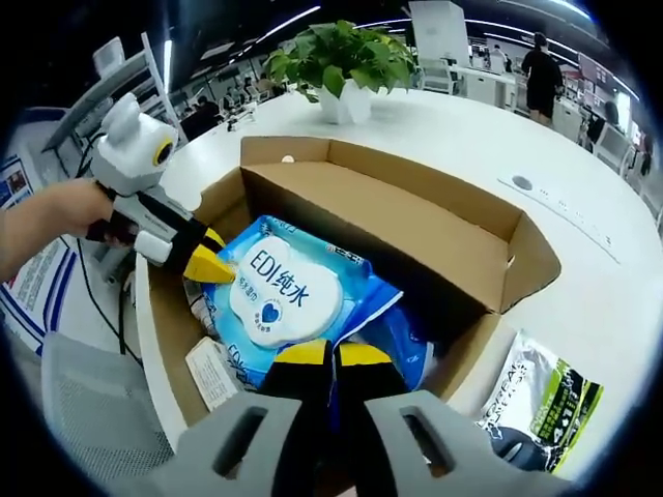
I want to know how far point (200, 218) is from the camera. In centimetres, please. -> 23.6
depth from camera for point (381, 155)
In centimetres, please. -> 26.7
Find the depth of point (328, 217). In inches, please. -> 6.0
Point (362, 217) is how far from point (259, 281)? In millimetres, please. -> 93
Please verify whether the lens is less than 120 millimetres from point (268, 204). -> No.
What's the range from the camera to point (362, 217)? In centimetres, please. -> 14.6
